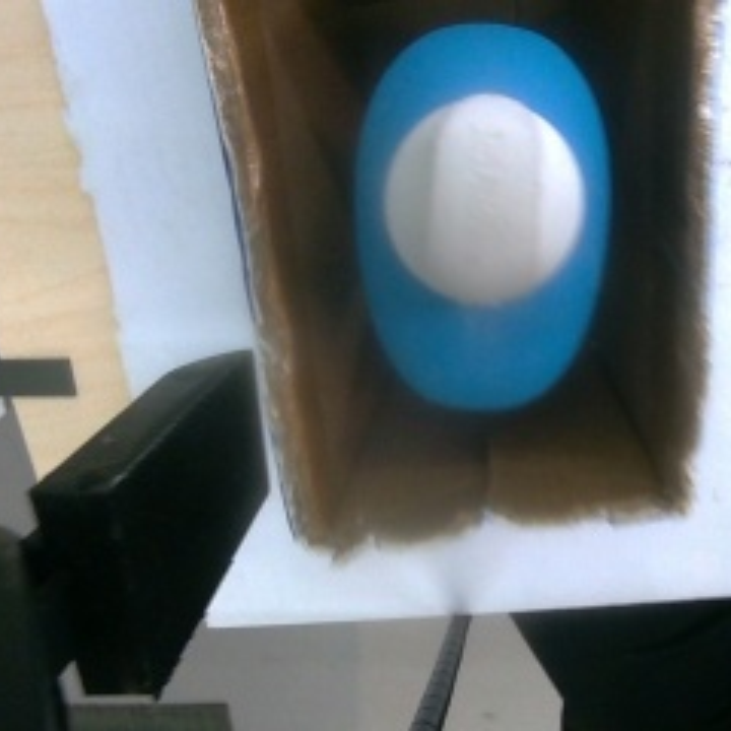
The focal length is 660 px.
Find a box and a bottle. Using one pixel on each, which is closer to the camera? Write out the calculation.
Box: at (659, 260), depth ≈ 15.4 cm
Bottle: at (482, 214), depth ≈ 10.2 cm
Depths: 10.2 < 15.4
Closer: bottle
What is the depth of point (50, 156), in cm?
31.1
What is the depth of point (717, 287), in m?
0.303
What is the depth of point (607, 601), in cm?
35.2
